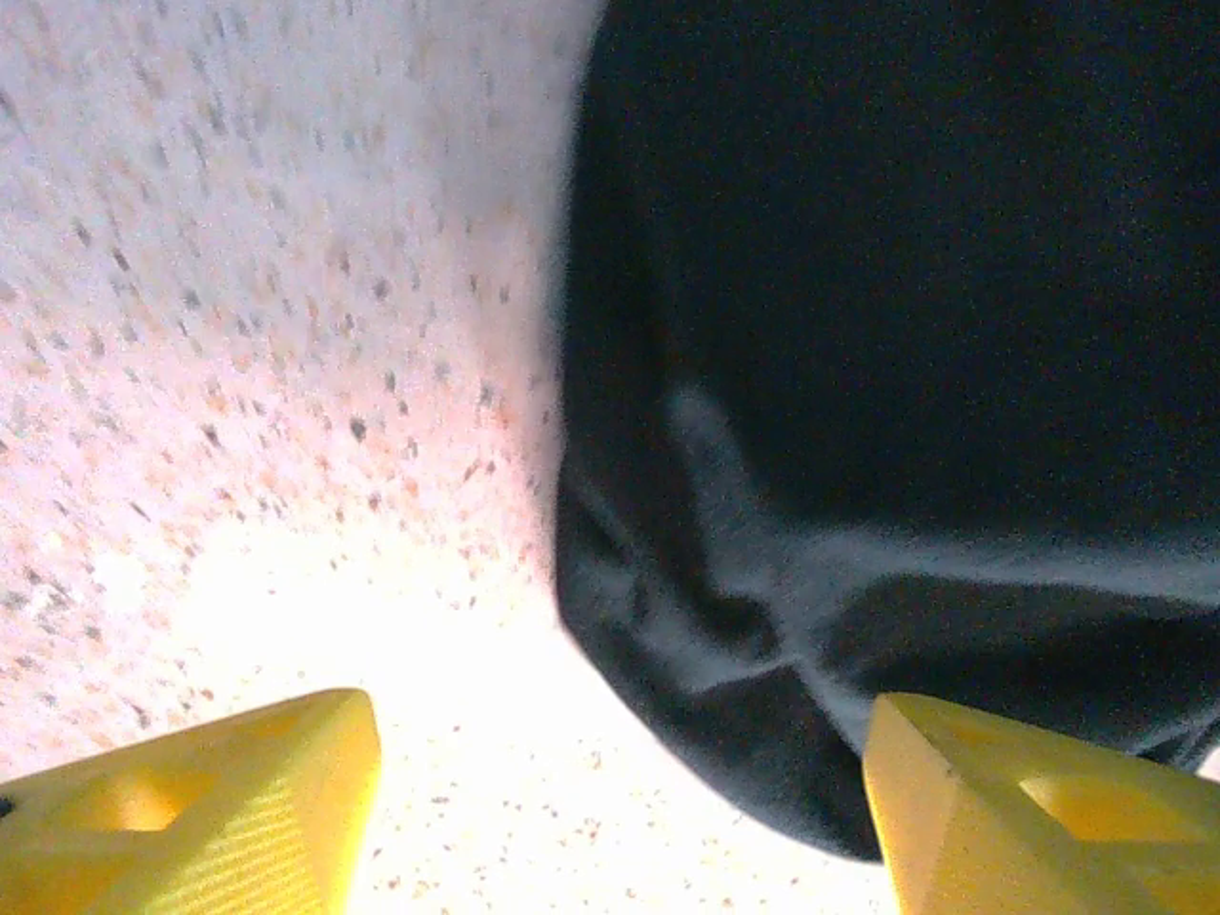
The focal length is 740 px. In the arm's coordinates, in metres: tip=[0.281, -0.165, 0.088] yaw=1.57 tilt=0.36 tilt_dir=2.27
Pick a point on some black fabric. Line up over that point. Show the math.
Black fabric: at (891, 290)
Spot straight below the gripper: (525, 530)
Error right in the image ≈ 0.067 m
Error up in the image ≈ 0.052 m
Image right, in the arm's axes = (cos(yaw), sin(yaw)) = (cos(1.57), sin(1.57)) = (0.001, 1.000)
Image up, in the arm's axes = (-sin(yaw), cos(yaw)) = (-1.000, 0.001)
Move = error right * image right + error up * image up = 0.067 * (0.001, 1.000) + 0.052 * (-1.000, 0.001) = (-0.052, 0.067) m
Target = tip + move = (0.281, -0.165) + (-0.052, 0.067) = (0.229, -0.098) m
Length of the move = sqrt((-0.052)^2 + 0.067^2) = 0.085 m
Lined up already (within 0.02 m)? 0.085 >= 0.02, so no
